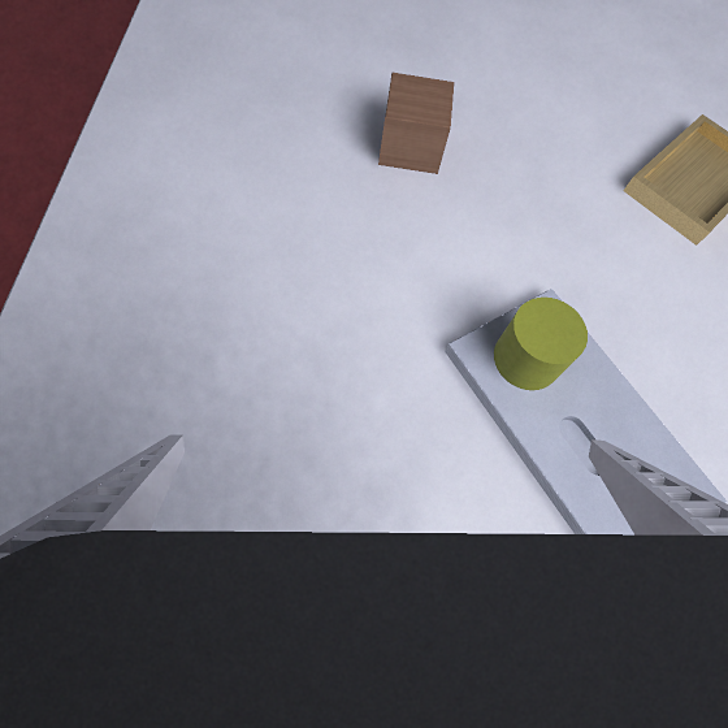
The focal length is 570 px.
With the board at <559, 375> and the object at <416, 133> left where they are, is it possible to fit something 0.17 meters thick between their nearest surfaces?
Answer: no
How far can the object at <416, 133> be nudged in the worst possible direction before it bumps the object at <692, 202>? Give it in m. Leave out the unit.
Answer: 0.11
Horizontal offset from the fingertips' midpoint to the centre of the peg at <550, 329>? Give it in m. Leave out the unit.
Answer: 0.11
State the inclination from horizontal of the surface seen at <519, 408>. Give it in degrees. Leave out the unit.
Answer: 0
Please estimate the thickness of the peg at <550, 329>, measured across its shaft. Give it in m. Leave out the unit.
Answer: 0.03
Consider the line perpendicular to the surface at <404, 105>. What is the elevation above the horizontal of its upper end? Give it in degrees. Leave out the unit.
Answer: 90
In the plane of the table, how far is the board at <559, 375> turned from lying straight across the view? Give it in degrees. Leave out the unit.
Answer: 59
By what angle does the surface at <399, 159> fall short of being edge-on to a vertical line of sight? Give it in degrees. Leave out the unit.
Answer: 0
